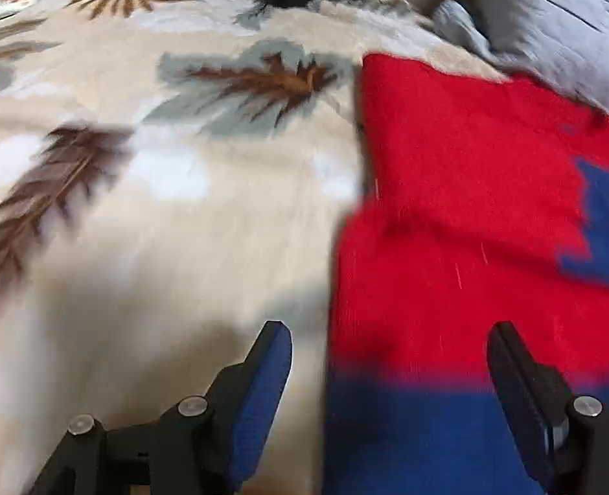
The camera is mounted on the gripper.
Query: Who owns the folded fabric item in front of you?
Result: I can't tell who owns it from the picture.
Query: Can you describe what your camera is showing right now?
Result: My gripper's two dark fingers are above a folded red and blue piece of fabric lying on a cream cloth printed with leaves, with some grey fabric at the top right.
Query: Compared with the spot at pixel (x=344, y=359), is the small red sweater near (x=473, y=274) closer to the camera? (Y/N)
Result: N.
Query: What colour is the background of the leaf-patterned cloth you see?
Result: It's cream.
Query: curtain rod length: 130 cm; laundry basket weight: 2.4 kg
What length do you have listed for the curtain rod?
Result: The curtain rod is listed as 130 cm long.
